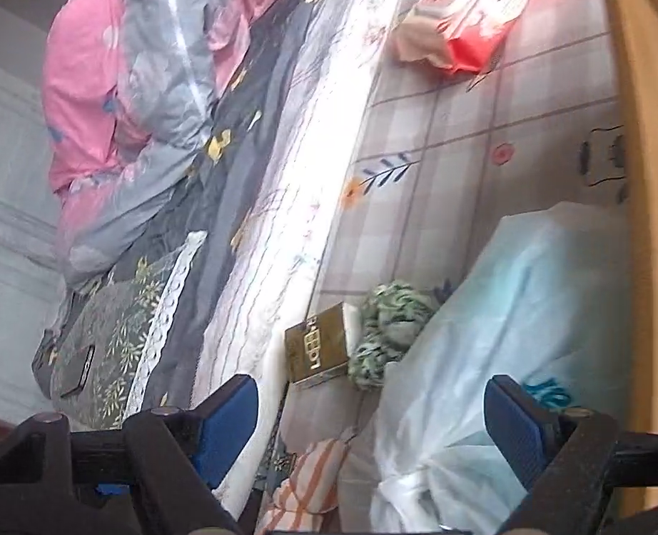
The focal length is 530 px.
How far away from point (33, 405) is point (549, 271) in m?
2.838

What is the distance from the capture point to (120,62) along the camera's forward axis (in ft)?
3.194

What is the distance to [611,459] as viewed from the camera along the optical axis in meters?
0.078

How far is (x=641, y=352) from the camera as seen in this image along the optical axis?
159mm

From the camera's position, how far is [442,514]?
22.0 cm

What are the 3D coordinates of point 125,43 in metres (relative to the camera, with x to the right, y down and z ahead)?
(-0.412, -0.442, 0.947)

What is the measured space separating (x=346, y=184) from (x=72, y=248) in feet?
2.984

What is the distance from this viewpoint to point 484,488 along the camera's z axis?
205mm

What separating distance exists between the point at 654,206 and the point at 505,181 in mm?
228

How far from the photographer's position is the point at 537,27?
1.419 ft

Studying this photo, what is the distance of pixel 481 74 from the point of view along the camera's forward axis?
471mm

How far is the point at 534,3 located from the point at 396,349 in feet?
1.171

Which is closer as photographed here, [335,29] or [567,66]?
[567,66]

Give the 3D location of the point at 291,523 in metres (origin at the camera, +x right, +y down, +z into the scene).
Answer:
(-0.032, 0.198, 0.380)

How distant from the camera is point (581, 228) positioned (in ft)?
0.787

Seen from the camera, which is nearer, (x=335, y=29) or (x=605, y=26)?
(x=605, y=26)

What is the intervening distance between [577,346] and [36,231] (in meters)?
2.849

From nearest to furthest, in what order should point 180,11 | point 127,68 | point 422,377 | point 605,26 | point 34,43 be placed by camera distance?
point 422,377, point 605,26, point 180,11, point 127,68, point 34,43

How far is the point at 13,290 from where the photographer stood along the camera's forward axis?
2.418m

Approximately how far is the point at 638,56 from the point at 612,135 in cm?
13.3

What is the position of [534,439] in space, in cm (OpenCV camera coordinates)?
(3.9, 3.4, 9.5)

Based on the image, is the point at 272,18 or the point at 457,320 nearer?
the point at 457,320

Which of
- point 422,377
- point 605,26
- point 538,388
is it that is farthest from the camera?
point 605,26
